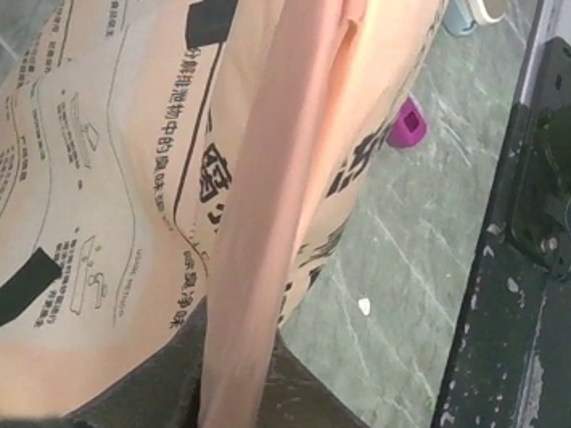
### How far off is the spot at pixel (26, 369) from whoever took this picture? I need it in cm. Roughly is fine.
18 centimetres

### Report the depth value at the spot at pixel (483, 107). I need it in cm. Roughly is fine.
52 centimetres

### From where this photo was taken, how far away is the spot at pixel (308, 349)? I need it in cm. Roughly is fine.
39 centimetres

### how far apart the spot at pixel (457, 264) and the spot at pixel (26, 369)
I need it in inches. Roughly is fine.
14 inches

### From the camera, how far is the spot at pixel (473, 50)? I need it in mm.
534 millimetres

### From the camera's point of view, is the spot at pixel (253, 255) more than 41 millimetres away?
yes

